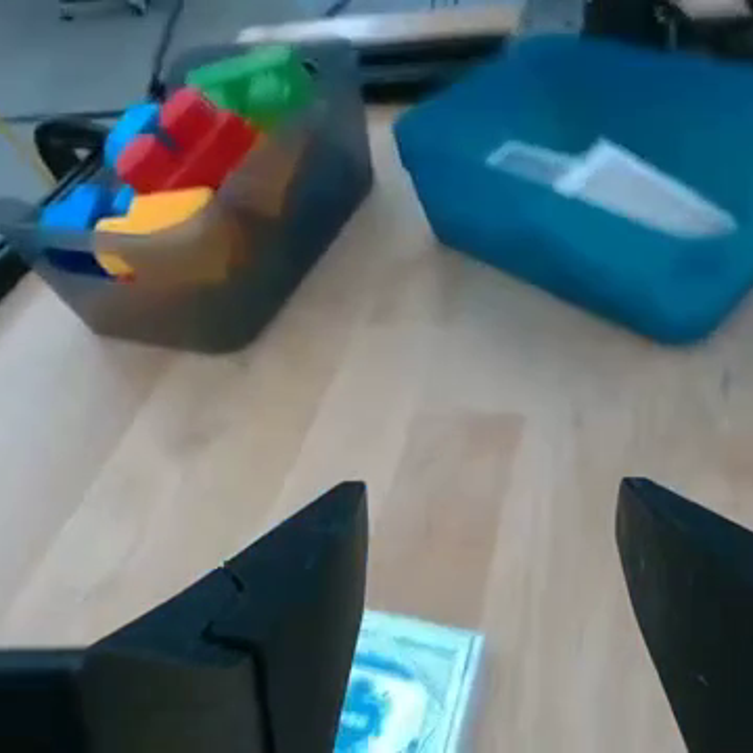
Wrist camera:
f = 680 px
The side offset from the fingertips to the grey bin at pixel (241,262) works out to ten centimetres left.
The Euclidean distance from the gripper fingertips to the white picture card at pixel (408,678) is twelve centimetres.
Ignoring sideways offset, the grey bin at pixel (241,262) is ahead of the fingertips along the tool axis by twenty-three centimetres.
